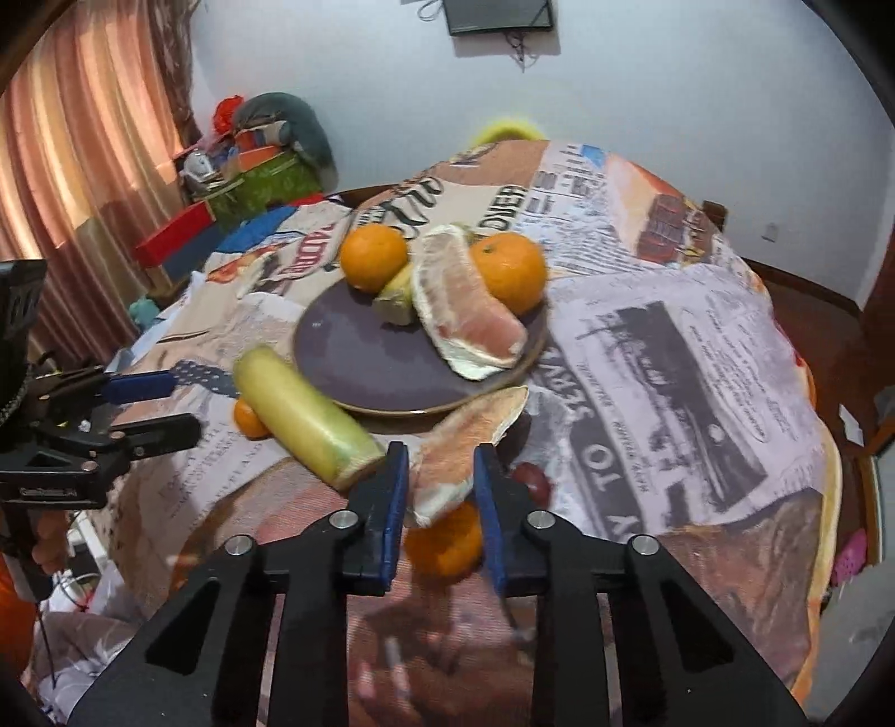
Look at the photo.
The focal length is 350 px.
(1) Set the gripper width for the peeled pomelo wedge at [474, 331]: how wide is it, in cm?
Solution: 4.9 cm
(2) How far into the scene is the dark purple plate, counting from the camera, in cm?
Solution: 24.1 cm
(3) Which is closer: the yellow-green fruit at [306, 423], the peeled pomelo segment at [442, 460]?
Solution: The peeled pomelo segment
(4) please estimate depth for the peeled pomelo wedge at [474, 331]
(Unit: cm)
Solution: 21.4 cm
